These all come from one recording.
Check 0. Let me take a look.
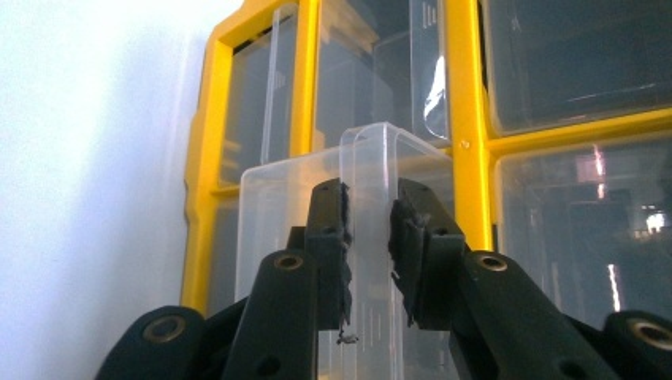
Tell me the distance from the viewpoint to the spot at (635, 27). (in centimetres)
Maybe 11.4 centimetres.

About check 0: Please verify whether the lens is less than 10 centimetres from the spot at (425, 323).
yes

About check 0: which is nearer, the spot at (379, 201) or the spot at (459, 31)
the spot at (379, 201)

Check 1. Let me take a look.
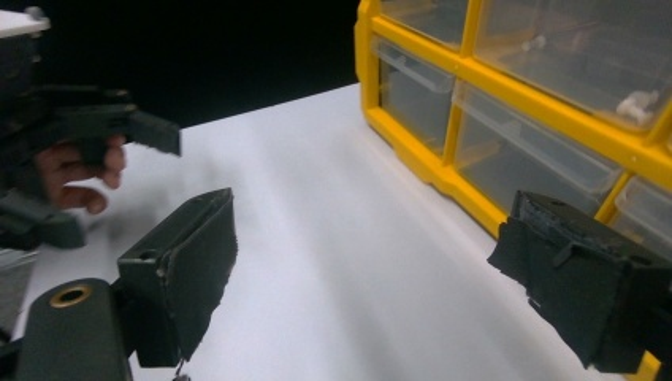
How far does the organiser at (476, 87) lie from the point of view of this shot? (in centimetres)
Maybe 23.0 centimetres.

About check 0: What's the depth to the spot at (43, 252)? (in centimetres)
Estimated at 19.3 centimetres.

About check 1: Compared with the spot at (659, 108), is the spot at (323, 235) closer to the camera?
no

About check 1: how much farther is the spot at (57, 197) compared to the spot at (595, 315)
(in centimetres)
Estimated 20.3 centimetres.

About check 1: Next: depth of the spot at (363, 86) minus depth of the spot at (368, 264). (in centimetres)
Close to 11.0 centimetres.

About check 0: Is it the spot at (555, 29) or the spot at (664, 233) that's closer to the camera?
That's the spot at (664, 233).

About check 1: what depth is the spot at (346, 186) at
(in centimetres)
32.8 centimetres from the camera.

